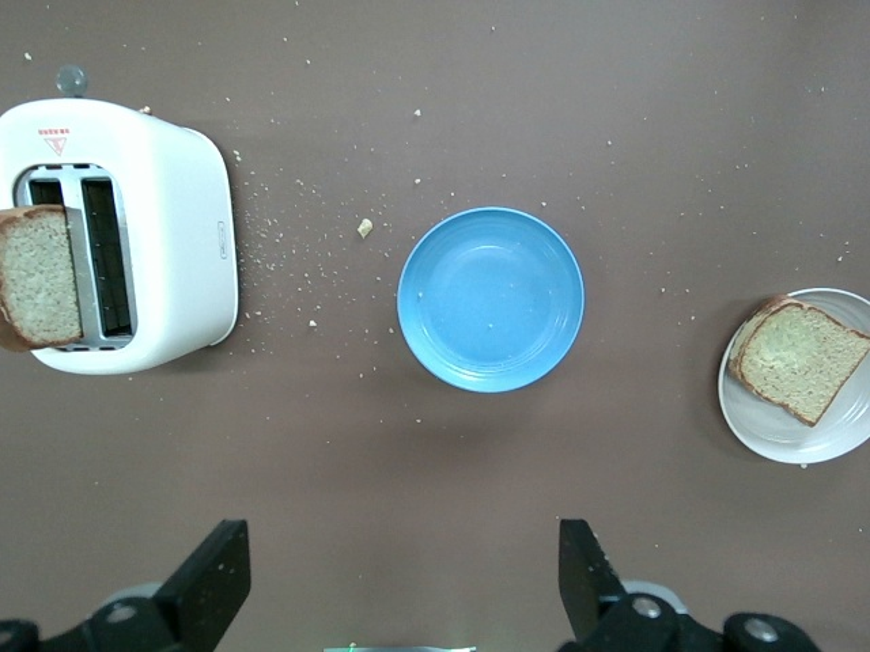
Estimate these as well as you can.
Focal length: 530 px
If this photo were flipped vertically, would the toaster appear on the left or right side of the gripper? -> left
Sorting detections by x ascending, would the toaster come after or before an object sitting exactly at the image centre? -> before
